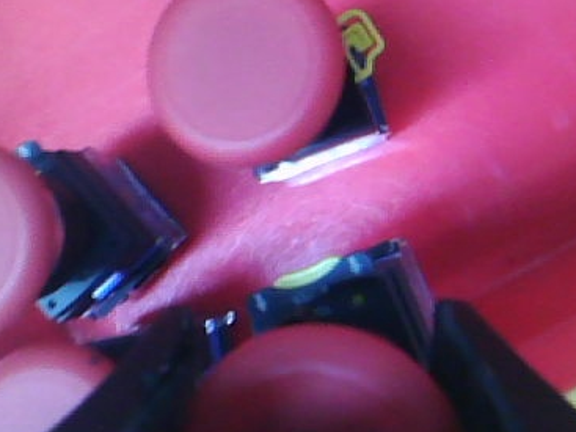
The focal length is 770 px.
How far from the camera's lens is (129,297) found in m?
0.226

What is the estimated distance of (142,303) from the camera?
226 mm

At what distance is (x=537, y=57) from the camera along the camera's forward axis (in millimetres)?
204

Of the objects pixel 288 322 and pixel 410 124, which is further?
pixel 410 124

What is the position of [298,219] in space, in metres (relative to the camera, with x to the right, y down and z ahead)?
(0.003, 0.001, 0.217)

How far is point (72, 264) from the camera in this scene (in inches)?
7.14

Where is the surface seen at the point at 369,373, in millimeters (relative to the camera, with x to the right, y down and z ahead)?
(10, 18, 92)

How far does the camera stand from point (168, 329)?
0.356 ft

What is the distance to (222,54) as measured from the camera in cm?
14.3

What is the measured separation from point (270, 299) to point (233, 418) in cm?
2.8

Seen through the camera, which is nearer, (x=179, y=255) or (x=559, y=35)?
(x=559, y=35)

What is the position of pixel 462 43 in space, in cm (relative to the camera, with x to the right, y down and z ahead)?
(4.8, -4.7, 20.8)

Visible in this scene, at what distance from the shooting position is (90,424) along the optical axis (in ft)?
0.278

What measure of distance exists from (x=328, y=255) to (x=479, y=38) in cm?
7.3

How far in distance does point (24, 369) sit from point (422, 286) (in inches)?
3.00

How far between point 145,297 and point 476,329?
137 mm

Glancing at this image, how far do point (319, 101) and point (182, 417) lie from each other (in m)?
0.063

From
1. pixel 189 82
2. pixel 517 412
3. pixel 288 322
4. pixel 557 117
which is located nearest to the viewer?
pixel 517 412

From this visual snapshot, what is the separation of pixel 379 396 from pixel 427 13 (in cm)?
14.5

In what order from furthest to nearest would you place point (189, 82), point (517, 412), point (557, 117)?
point (557, 117) → point (189, 82) → point (517, 412)

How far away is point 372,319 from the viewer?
114 mm

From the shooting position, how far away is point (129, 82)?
22.8 cm
